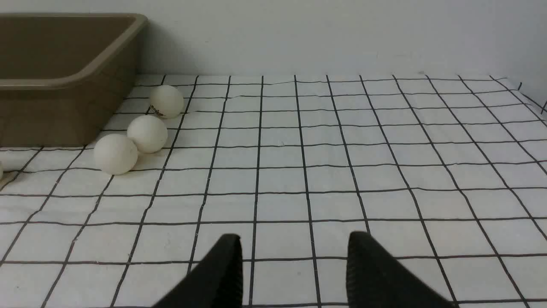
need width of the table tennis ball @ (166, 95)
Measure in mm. 39
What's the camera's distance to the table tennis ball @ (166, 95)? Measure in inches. 18.6
